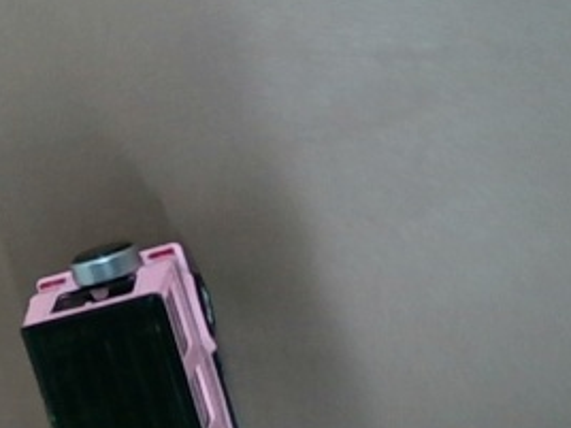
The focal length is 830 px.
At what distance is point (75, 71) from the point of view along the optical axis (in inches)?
10.57

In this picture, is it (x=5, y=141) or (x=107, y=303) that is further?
(x=5, y=141)

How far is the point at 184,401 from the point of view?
218mm

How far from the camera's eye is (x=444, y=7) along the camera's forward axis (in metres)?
0.270

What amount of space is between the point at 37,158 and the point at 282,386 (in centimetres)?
11.5

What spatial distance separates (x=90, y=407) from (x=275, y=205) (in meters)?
0.095

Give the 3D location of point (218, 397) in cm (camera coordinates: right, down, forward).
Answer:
(-2.2, 5.8, 26.1)

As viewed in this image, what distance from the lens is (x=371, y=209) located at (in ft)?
0.916

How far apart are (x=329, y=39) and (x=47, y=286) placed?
120 millimetres

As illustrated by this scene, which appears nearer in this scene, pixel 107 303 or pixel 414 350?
pixel 107 303

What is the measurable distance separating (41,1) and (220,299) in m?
0.116

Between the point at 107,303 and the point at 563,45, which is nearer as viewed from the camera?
the point at 107,303

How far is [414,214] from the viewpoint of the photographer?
280mm

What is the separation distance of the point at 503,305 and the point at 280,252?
3.07 inches

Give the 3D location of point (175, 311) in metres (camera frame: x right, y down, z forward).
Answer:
(-0.031, 0.027, 0.228)

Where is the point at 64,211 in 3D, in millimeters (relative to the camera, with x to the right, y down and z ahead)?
(-75, -1, 275)

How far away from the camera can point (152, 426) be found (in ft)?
0.719

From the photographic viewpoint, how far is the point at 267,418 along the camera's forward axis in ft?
0.948

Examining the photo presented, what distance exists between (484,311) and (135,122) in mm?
134

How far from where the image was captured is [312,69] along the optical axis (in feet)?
0.891

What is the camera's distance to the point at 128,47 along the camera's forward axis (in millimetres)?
268
